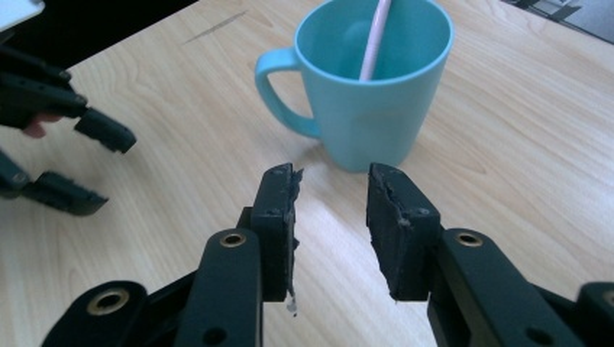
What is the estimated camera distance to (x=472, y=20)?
320mm

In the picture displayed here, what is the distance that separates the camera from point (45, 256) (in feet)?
0.80

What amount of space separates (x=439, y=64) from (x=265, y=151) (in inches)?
6.07

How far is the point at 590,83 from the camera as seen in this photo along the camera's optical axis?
10.21 inches

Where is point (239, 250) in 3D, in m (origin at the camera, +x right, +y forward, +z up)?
(-0.014, 0.067, -0.016)

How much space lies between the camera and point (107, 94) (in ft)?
1.11

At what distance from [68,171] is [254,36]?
0.761 feet

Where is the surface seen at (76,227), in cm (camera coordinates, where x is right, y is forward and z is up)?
(-18.8, 25.5, -4.4)

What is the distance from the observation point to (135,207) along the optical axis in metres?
0.26

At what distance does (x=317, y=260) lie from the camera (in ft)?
0.70

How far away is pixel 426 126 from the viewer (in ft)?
0.85

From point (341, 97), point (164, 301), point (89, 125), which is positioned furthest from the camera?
point (89, 125)

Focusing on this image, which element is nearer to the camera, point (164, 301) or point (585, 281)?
point (164, 301)

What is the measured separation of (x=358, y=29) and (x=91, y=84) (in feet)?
1.01

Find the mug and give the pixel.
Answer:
[372,80]

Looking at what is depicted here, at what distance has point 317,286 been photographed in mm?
204

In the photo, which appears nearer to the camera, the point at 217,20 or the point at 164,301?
the point at 164,301

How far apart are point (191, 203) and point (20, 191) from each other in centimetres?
10.3
